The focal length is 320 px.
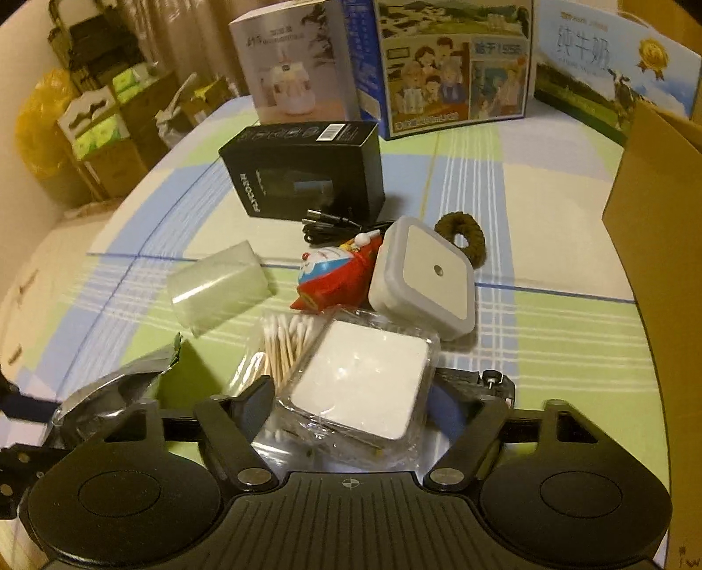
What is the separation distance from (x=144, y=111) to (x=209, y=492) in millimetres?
1224

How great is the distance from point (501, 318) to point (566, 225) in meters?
0.127

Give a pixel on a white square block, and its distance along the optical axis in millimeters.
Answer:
(364,377), 150 millimeters

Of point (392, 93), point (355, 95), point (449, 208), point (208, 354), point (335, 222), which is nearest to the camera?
point (208, 354)

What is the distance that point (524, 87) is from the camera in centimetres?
32.3

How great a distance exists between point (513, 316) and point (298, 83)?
1.204 ft

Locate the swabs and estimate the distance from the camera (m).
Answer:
[285,342], 0.194 m

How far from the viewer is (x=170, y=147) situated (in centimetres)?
90.0

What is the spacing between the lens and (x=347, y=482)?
0.057 metres

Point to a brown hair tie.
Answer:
[468, 233]

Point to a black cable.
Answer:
(329, 224)

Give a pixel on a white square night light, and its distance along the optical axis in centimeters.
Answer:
(424,279), 17.4 centimeters

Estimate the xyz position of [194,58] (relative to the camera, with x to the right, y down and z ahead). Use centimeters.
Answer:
(-75.8, -121.0, 114.9)

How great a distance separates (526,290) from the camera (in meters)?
0.208

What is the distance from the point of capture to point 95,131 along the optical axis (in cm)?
72.9

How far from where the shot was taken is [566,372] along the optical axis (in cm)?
16.9

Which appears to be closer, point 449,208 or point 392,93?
point 449,208

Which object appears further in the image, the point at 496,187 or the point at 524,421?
the point at 496,187

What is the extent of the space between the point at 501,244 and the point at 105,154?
3.980ft

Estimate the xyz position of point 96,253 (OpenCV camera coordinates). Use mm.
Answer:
(-324, -65, 328)

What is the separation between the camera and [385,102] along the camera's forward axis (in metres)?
0.311

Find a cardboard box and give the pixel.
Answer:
(658, 228)

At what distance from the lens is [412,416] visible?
0.138 meters
